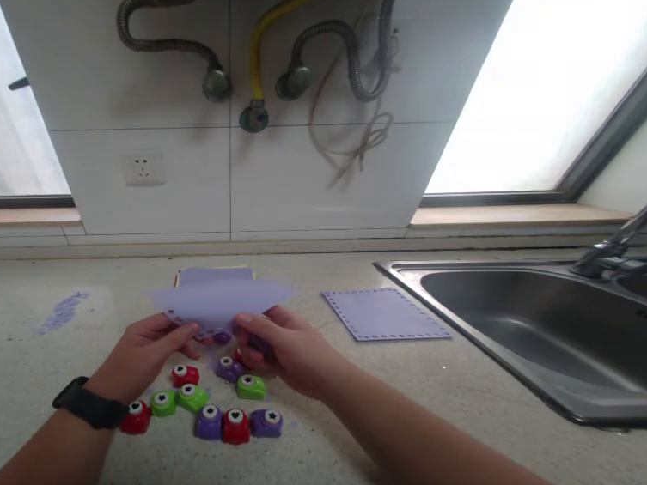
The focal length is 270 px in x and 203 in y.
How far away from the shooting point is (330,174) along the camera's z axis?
637 mm

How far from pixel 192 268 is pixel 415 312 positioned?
0.438m

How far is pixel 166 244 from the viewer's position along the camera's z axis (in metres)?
0.592

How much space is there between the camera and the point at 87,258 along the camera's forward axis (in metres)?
0.532

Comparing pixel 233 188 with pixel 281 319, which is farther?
pixel 233 188

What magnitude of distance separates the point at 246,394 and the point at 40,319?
0.390 m

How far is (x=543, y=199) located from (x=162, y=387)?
1230 millimetres

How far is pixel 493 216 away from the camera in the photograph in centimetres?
93.4

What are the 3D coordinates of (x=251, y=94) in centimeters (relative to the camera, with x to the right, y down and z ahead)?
(-12.8, -35.4, 49.3)

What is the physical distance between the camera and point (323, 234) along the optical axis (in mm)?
719

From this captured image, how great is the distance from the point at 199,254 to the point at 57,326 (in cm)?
37.1

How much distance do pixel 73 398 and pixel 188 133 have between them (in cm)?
58.1

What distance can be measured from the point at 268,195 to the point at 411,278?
0.394 metres

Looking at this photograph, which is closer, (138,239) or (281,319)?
(281,319)

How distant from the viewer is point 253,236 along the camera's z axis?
66.6cm

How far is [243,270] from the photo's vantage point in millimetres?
570

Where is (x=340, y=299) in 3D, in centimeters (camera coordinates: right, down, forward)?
(2.7, 14.1, 53.8)

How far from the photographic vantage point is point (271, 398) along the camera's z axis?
305 millimetres

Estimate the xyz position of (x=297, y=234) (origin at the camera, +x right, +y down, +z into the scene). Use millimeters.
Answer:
(-65, -27, 697)

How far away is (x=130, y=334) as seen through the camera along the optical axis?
21.9cm
